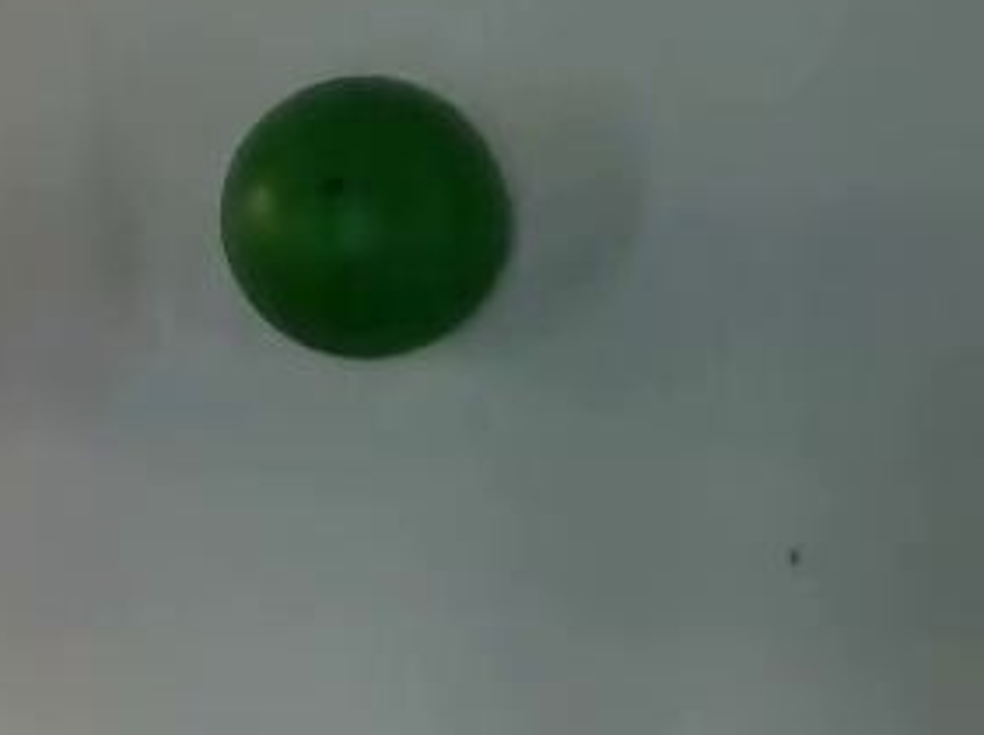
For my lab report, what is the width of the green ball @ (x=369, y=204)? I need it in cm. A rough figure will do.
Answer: 4
